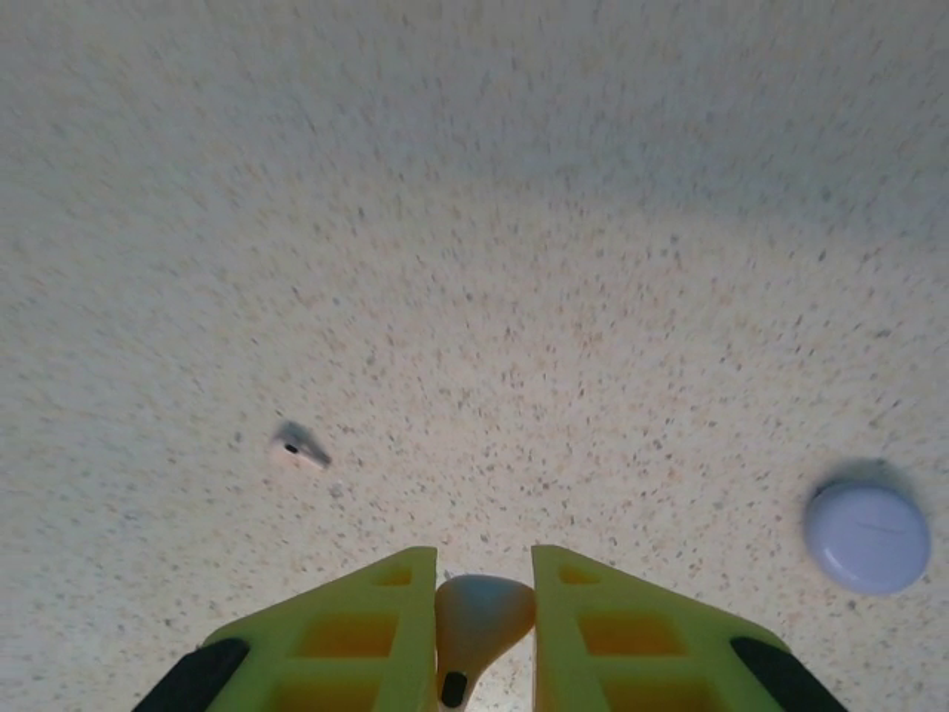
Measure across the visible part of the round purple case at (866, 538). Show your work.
True size ≈ 4.8 cm
Edge pixels: (866, 481), (866, 594)
Size in pixels = 594 - 481 = 113 px
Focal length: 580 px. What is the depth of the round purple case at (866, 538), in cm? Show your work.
Distance = focal length · true size / size in pixels = 580 · 4.8 / 113 = 24.6 cm
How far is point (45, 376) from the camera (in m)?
0.341
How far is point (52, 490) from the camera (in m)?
0.330
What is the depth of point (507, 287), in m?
0.308
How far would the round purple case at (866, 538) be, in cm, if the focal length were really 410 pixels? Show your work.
Distance = focal length · true size / size in pixels = 410 · 4.8 / 113 = 17.4 cm
